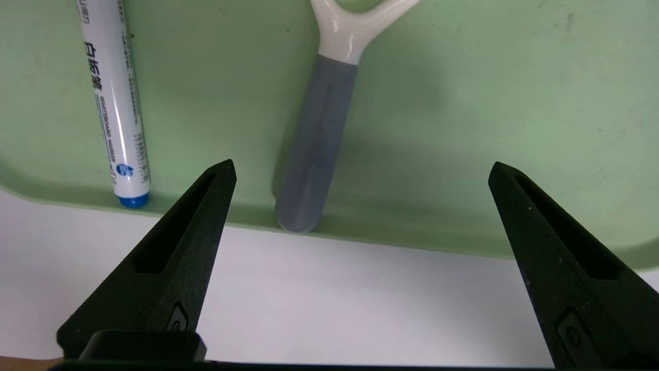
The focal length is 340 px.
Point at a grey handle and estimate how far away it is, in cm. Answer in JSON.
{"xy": [321, 124], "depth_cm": 14.2}
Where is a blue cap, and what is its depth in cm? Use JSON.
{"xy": [134, 202], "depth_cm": 16.8}
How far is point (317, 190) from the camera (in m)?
0.155
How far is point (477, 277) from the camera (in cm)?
20.0
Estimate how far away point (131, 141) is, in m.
0.154
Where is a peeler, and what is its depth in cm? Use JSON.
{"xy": [348, 29], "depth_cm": 12.6}
